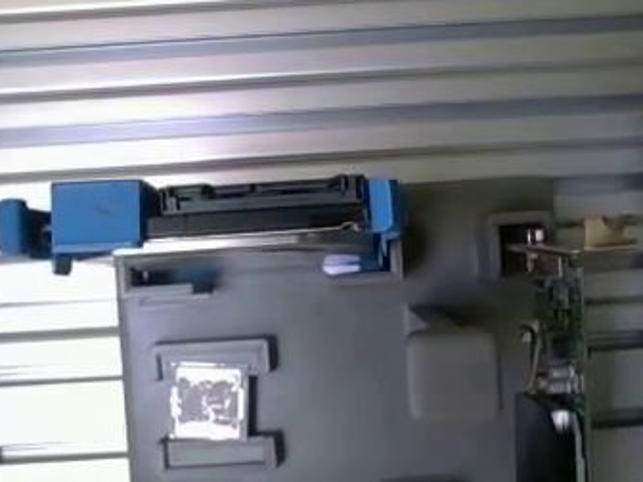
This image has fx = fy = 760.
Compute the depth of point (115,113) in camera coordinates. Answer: 0.388 m
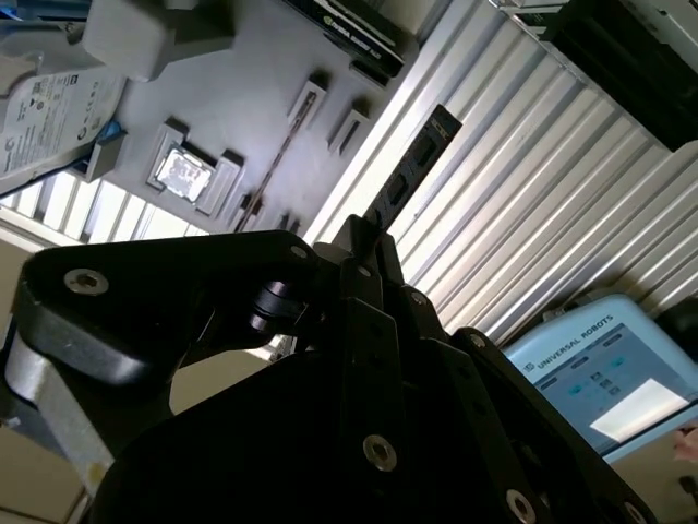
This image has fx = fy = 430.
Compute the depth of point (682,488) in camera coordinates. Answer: 1.873 m
